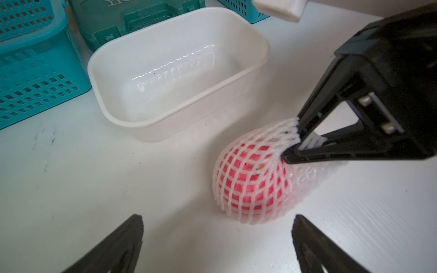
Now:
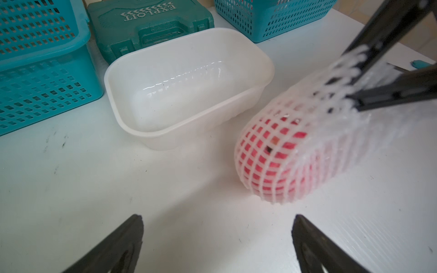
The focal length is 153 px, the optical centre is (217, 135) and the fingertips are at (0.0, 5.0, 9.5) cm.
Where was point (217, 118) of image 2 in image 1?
[211, 104]
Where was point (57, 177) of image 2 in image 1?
[49, 176]
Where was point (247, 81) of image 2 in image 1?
[242, 65]
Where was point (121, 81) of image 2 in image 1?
[107, 70]
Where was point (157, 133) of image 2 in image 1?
[145, 123]
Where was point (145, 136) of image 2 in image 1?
[133, 126]
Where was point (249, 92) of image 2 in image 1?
[243, 73]
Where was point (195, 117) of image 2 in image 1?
[186, 103]
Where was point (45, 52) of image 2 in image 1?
[20, 39]
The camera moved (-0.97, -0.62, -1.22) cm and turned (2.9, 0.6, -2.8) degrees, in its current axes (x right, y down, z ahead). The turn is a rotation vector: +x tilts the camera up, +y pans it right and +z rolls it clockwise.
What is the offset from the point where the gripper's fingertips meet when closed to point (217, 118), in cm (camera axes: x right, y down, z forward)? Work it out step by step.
Same point in image 1: (211, 104)
Lens distortion: small
Corrected for the turn = (211, 104) rotated by (-2.9, -0.6, 2.8) degrees = (211, 112)
Disparity in x = 211 − 217 = -6 px, too small to triangulate
Depth ≈ 23.5 cm
Right of the camera ≈ -0.1 cm
Down from the camera ≈ -2.4 cm
From the fingertips = (right, down, depth) − fingertips = (-0.1, -2.4, 23.5) − (0.0, 5.0, 9.5) = (-0.1, -7.4, 14.0) cm
Between the fingers? no
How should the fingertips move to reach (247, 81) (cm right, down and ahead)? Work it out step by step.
Same point in image 1: (242, 65)
Lens distortion: small
Corrected for the turn = (242, 65) rotated by (-2.9, -0.6, 2.8) degrees = (243, 75)
Disparity in y = 75 − 81 = -6 px, too small to triangulate
Depth ≈ 30.7 cm
Right of the camera ≈ 5.9 cm
Down from the camera ≈ -10.1 cm
From the fingertips = (right, down, depth) − fingertips = (5.9, -10.1, 30.7) − (0.0, 5.0, 9.5) = (5.9, -15.1, 21.2) cm
Between the fingers? no
